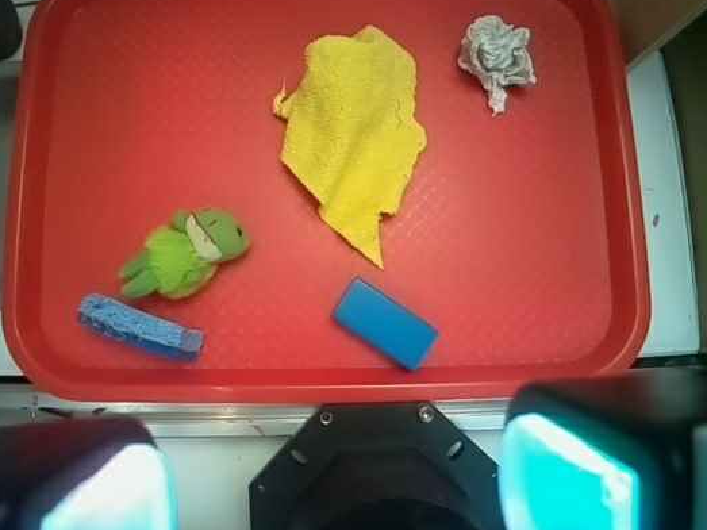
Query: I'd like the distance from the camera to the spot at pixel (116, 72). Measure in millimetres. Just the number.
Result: 297
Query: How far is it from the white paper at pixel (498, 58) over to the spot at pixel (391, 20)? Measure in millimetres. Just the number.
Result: 80
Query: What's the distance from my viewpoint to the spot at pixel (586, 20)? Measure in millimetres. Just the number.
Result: 316
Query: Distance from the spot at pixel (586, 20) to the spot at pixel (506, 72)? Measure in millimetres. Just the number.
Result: 83
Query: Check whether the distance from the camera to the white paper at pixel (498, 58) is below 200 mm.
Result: no
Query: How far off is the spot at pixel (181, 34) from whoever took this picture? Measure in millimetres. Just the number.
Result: 302
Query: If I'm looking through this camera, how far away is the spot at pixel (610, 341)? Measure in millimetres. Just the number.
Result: 294
